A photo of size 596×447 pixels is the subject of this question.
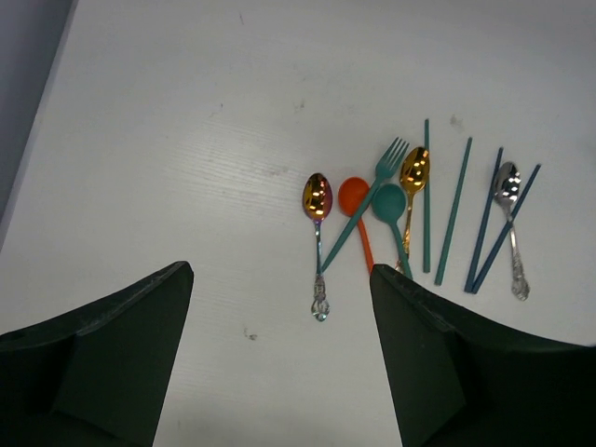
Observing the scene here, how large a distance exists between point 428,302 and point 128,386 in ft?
0.273

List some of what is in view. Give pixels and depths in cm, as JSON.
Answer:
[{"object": "gold spoon", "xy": [414, 169], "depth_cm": 41.7}, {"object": "rainbow-bowled spoon", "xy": [318, 197], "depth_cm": 40.1}, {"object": "teal spoon", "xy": [388, 202], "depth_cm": 41.7}, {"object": "orange spoon", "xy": [352, 194], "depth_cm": 41.0}, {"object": "silver spoon", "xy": [507, 182], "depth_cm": 42.4}, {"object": "teal fork", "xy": [392, 153], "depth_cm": 43.4}]

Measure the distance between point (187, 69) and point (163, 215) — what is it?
6.96 inches

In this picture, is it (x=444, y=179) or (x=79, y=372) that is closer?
(x=79, y=372)

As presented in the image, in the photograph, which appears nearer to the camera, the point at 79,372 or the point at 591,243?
the point at 79,372

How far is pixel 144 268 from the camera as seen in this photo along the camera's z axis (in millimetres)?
394

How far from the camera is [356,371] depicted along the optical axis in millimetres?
401

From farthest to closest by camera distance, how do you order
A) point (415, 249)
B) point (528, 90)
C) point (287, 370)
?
point (528, 90)
point (415, 249)
point (287, 370)

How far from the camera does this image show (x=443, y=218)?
43.2 centimetres

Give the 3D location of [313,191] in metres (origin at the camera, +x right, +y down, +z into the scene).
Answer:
(0.021, -0.042, 0.401)

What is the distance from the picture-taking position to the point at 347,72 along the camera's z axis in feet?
1.463

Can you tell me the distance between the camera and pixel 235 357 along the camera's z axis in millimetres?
391

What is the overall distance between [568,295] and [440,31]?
1.202 feet

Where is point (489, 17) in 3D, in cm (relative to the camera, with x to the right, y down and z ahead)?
(25.7, -28.0, 47.4)

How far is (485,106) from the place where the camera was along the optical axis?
457 mm

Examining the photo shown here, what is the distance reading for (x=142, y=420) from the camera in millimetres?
104

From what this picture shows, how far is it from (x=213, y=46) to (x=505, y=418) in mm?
471

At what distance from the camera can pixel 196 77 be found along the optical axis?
0.427 metres
